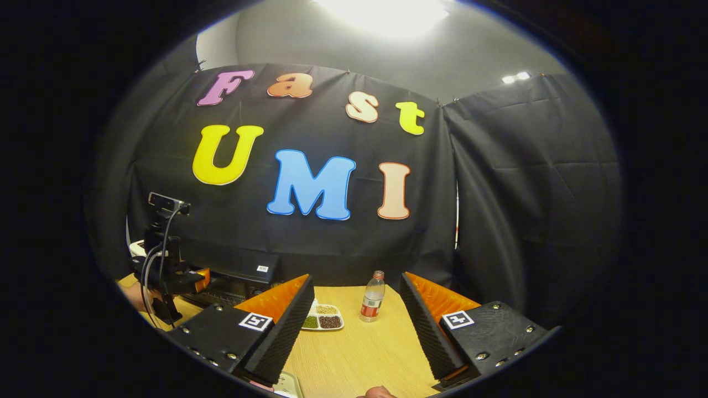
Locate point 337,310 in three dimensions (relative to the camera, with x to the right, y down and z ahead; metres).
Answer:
(-0.061, 0.407, 0.487)

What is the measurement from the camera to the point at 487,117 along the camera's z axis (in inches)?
27.79

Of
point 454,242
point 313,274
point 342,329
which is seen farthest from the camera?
point 454,242

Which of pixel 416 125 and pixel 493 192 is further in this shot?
pixel 416 125

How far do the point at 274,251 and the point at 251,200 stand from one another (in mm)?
245

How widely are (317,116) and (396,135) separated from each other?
41.5 cm

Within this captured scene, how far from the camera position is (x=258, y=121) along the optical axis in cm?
63.6

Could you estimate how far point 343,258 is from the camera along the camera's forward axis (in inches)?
28.14

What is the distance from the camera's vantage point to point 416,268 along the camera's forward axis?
31.93 inches

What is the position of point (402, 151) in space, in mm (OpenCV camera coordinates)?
(238, -297, 856)

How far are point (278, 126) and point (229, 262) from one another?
63.7 cm

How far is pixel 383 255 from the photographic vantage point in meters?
0.769

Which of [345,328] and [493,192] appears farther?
[493,192]

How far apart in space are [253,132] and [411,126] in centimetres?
82.9

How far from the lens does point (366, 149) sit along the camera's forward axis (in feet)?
2.589

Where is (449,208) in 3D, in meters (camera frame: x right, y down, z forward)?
(0.502, 0.035, 0.857)

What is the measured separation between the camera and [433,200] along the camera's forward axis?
86.1 centimetres

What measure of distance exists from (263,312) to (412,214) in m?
0.821

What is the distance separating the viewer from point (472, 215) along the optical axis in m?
0.770

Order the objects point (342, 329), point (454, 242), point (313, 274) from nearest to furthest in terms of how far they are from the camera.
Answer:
1. point (342, 329)
2. point (313, 274)
3. point (454, 242)

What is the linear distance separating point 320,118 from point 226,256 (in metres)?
0.741

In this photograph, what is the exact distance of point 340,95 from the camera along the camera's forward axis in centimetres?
78.0

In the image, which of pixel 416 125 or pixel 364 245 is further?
pixel 416 125
